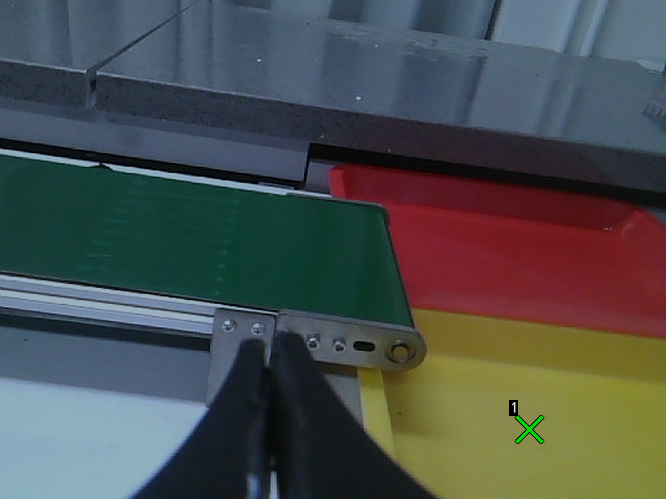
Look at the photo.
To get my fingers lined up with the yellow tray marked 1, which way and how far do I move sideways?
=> 15.1 cm to the right, more or less.
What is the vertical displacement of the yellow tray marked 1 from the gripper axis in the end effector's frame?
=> Just 17.3 cm down.
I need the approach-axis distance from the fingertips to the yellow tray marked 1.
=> Something like 19.9 cm.
